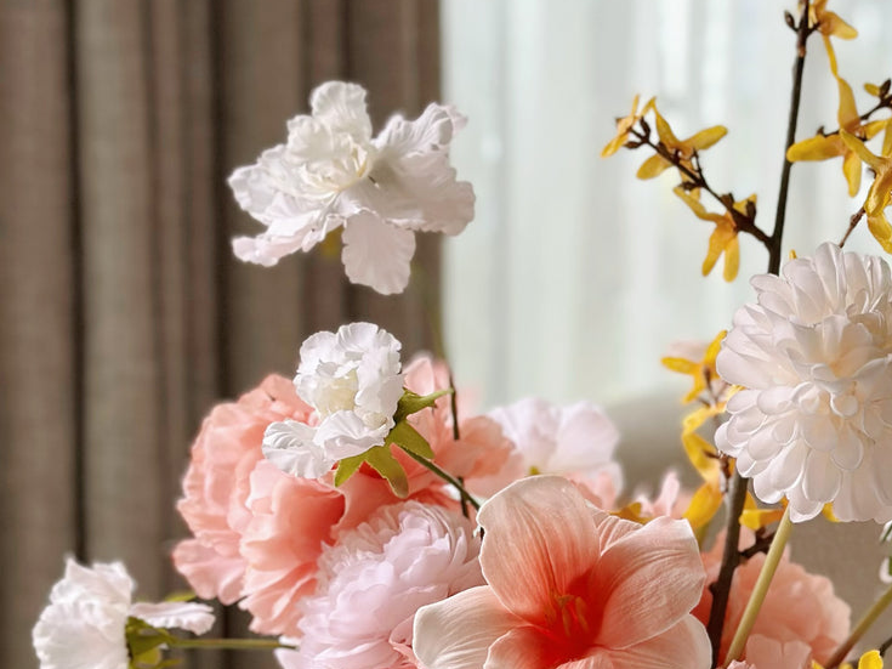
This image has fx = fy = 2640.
Q: How far into the scene is the white carnation located at 837,386, counting from the camera?
(a) 79.3 cm
(b) 36.5 cm
(c) 16.8 cm
A: (a)
Q: At what distance from the camera does the flower arrangement appear?
(a) 82.8 cm
(b) 553.8 cm
(c) 156.0 cm
(d) 293.9 cm
A: (a)
Q: how far apart the white carnation located at 837,386 and the flower arrangement located at 586,608
(a) 10.7 cm
(b) 4.9 cm
A: (a)
Q: How far into the scene is pixel 431,635, counting from the camera?
(a) 51.7 cm
(b) 33.2 cm
(c) 80.6 cm
A: (c)
Q: Could you estimate how far pixel 375,146 is from the camera?
(a) 88.0 cm
(b) 58.4 cm
(c) 25.8 cm
(d) 38.8 cm
A: (a)
Q: depth of pixel 362,527
(a) 89.0 cm
(b) 147.2 cm
(c) 32.5 cm
(d) 53.7 cm
A: (a)
Q: Estimate how far from the lens pixel 681,652 is.
(a) 170.2 cm
(b) 81.8 cm
A: (b)
